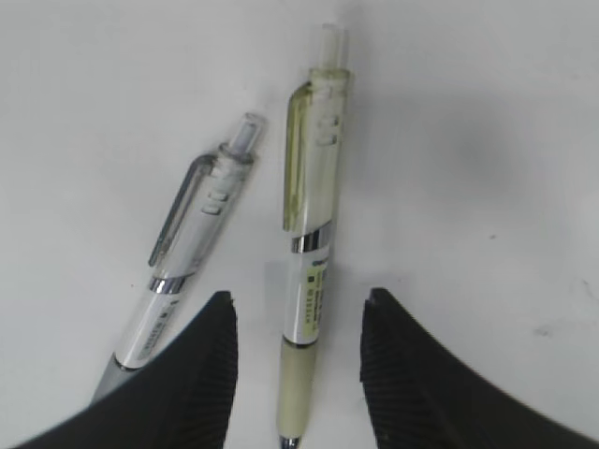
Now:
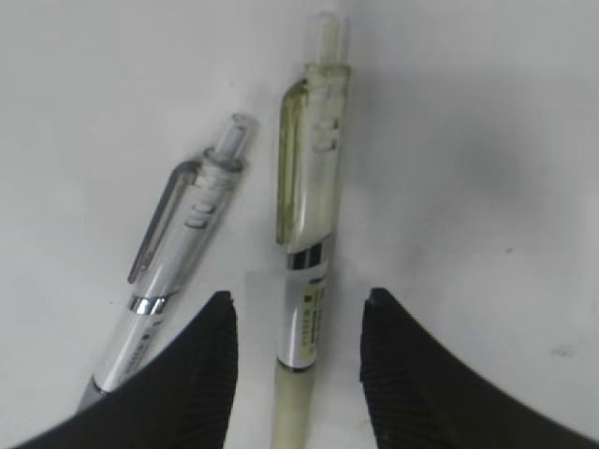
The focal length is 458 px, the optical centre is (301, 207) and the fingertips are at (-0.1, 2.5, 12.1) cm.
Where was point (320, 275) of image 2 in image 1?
[322, 257]
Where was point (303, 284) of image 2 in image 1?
[307, 266]
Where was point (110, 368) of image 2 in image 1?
[131, 344]
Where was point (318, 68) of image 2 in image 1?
[321, 72]
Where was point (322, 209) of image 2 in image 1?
[324, 197]
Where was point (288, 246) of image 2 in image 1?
[294, 232]
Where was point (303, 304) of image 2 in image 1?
[307, 284]
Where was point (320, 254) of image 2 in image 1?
[322, 239]
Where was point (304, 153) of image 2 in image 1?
[308, 147]
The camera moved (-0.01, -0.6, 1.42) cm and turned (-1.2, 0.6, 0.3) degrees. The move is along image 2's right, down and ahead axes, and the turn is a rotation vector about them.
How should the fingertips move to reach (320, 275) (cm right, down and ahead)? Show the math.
Same point in image 1: (322, 257)
Lens distortion: small
Without the rotation = (322, 257) rotated by (1.2, -0.6, -0.3) degrees = (317, 247)
Shift in y = 247 − 275 = -28 px
Pixels from centre = 247 − 207 = 40 px
Depth = (focal length × move down − pixels from centre × move ahead) / shift = (458 × (-0.6) − 40 × 1.42) / (-28) = (-274.8 − 56.8) / (-28) = -331.6 / (-28) = 11.8 cm
Right of the camera = (x − centre x) × depth / focal length = (320 − 301) × 11.8 / 458 = 0.5 cm
Down from the camera = (y − centre y) × depth / focal length = (275 − 207) × 11.8 / 458 = 1.8 cm
Offset = (right, down, depth) − fingertips = (0.5, 1.8, 11.8) − (-0.1, 2.5, 12.1) = (0.6, -0.7, -0.3) cm
Between the fingers? yes
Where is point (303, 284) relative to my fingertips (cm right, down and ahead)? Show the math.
Same point in image 1: (307, 266)
Lens distortion: small
Without the rotation = (307, 266) rotated by (1.2, -0.6, -0.3) degrees = (302, 256)
Shift in y = 256 − 284 = -28 px
Pixels from centre = 256 − 207 = 49 px
Depth = (focal length × move down − pixels from centre × move ahead) / shift = (458 × (-0.6) − 49 × 1.42) / (-28) = (-274.8 − 69.58) / (-28) = -344.38 / (-28) = 12.3 cm
Right of the camera = (x − centre x) × depth / focal length = (303 − 301) × 12.3 / 458 = 0.1 cm
Down from the camera = (y − centre y) × depth / focal length = (284 − 207) × 12.3 / 458 = 2.1 cm
Offset = (right, down, depth) − fingertips = (0.1, 2.1, 12.3) − (-0.1, 2.5, 12.1) = (0.2, -0.4, 0.2) cm
Between the fingers? yes
